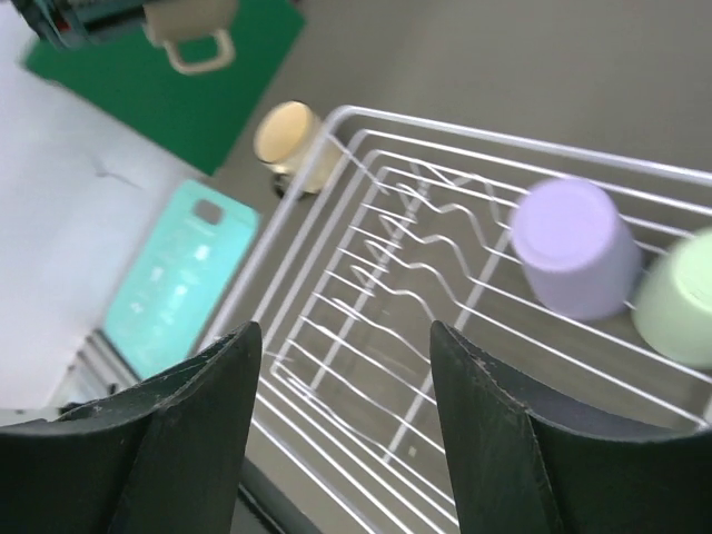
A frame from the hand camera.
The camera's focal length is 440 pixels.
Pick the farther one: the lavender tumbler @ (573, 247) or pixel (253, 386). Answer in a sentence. I'd go with the lavender tumbler @ (573, 247).
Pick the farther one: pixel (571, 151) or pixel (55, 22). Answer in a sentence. I'd go with pixel (571, 151).
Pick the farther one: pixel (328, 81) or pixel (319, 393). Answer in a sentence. I'd go with pixel (328, 81).
